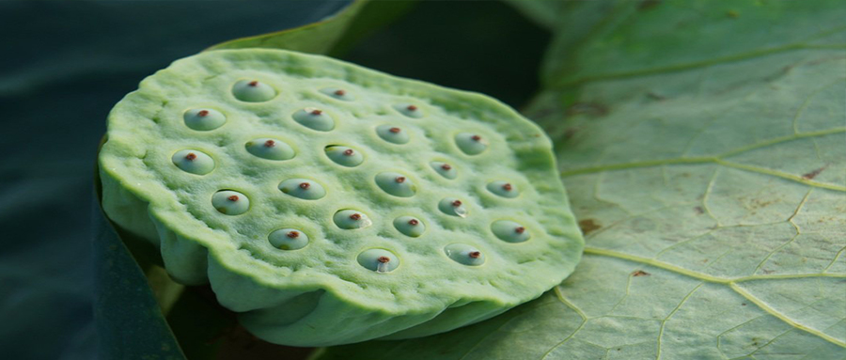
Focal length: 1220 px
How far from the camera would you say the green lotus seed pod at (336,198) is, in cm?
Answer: about 24.9 cm
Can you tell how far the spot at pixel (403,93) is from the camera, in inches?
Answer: about 11.3 in
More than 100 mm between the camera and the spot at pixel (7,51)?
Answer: yes
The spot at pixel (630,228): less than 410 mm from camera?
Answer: yes
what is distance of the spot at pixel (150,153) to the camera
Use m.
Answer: about 0.242 m
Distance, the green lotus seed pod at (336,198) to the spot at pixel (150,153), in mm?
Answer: about 38 mm
